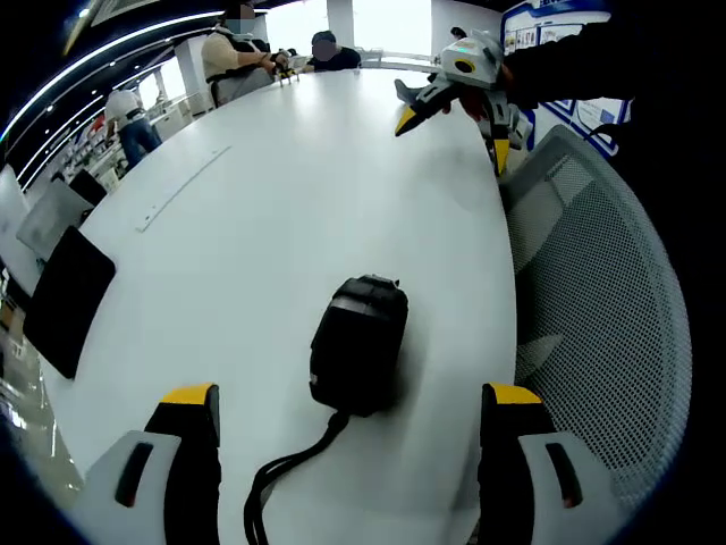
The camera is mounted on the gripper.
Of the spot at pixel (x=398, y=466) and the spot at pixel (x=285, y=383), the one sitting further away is the spot at pixel (x=285, y=383).
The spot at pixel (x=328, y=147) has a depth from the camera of 0.415 m.
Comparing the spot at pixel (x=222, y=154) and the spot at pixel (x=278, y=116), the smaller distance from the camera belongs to the spot at pixel (x=222, y=154).
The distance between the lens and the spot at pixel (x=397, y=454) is 0.144 m.
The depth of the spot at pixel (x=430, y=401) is 0.170 m.
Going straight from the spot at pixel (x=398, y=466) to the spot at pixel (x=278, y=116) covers 0.809 m.
